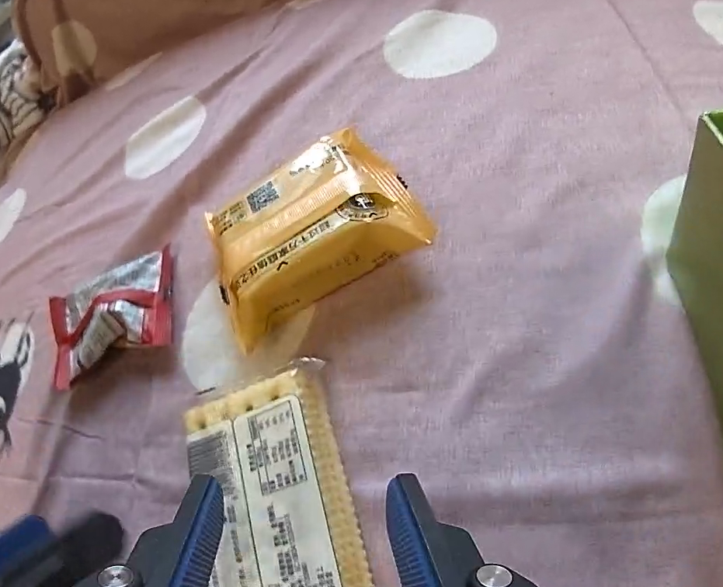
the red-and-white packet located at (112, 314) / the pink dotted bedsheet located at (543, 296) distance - 189mm.
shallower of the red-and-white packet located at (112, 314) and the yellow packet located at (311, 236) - The yellow packet.
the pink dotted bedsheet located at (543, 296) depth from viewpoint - 164mm.
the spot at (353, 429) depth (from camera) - 165mm.
